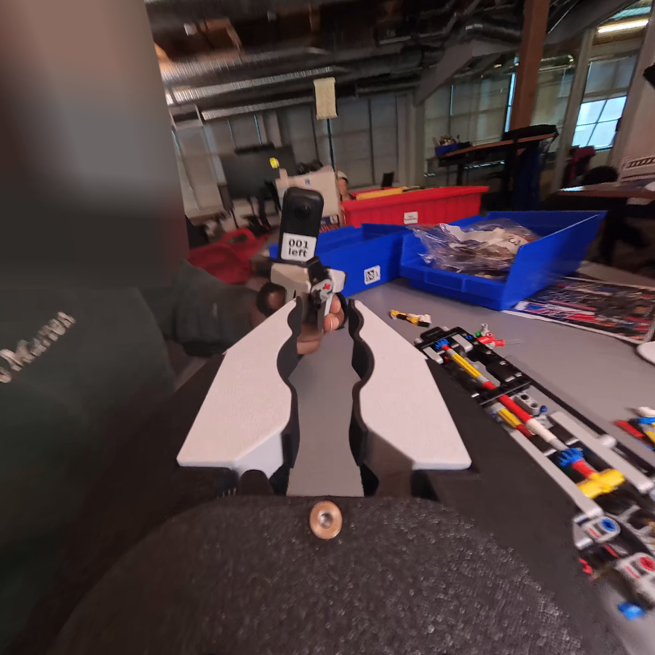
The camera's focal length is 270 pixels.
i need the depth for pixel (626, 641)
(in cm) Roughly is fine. 13cm.
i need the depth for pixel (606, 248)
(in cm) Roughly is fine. 185cm.
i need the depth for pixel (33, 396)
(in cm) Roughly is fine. 20cm.
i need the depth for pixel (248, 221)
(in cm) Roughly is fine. 468cm.
